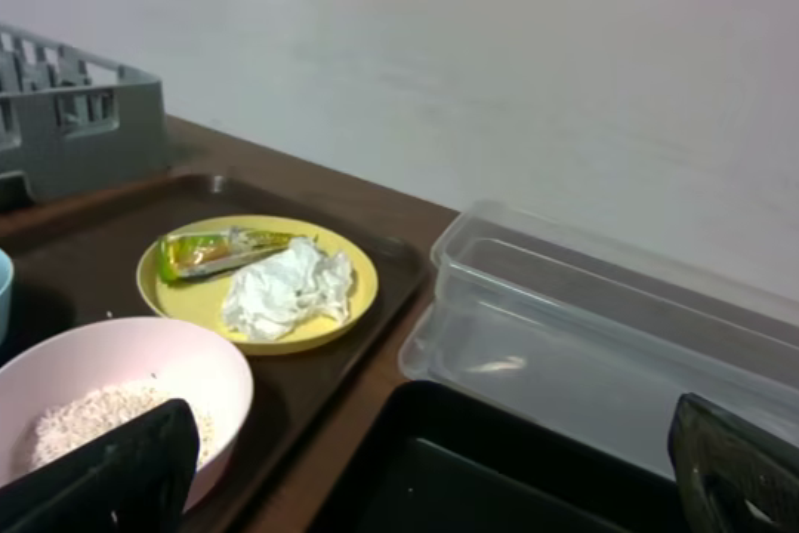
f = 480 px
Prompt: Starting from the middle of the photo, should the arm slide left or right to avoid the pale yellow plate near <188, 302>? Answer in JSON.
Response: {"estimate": "right"}

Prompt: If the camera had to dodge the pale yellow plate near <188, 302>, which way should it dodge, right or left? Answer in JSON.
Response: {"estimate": "right"}

